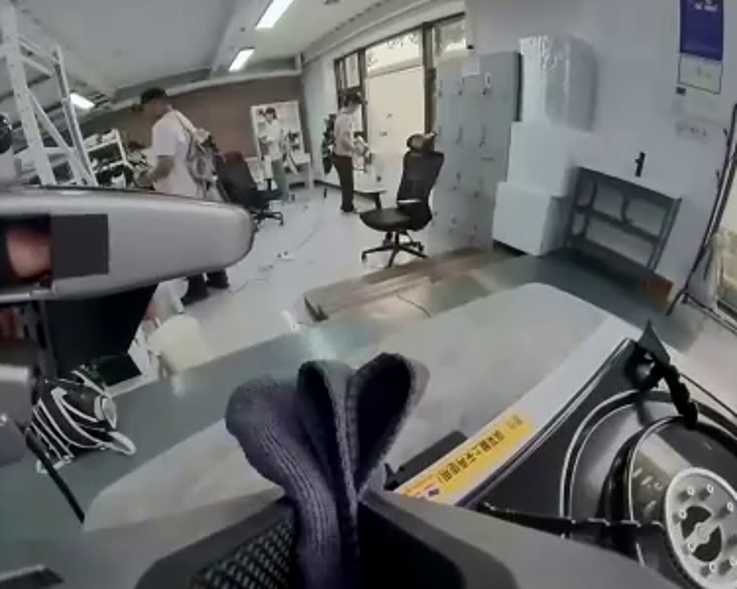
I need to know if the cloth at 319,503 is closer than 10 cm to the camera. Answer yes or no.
Yes
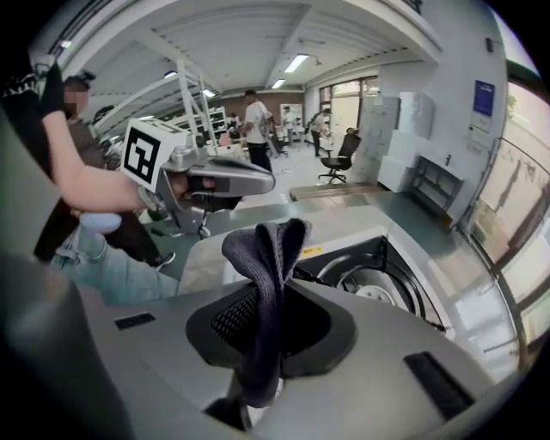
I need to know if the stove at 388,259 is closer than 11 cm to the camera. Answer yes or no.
No
